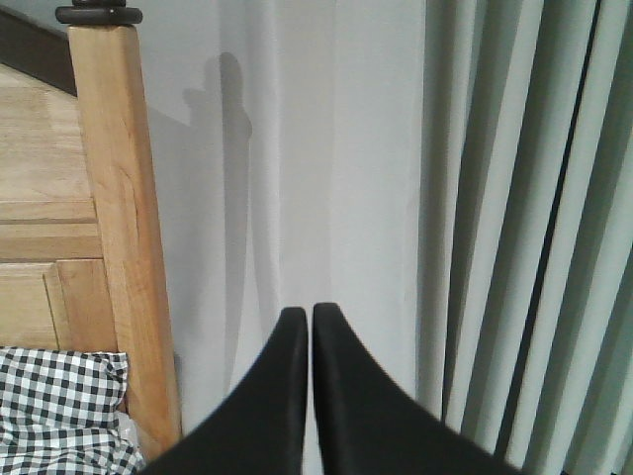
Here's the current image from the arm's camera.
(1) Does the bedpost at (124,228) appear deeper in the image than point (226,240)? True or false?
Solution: False.
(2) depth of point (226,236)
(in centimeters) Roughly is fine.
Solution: Roughly 80 centimeters.
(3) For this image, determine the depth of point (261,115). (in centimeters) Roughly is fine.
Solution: Roughly 68 centimeters.
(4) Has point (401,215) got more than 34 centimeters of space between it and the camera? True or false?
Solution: True.
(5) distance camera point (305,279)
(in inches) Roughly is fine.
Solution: Roughly 30 inches.
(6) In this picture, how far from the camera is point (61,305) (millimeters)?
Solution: Roughly 689 millimeters.
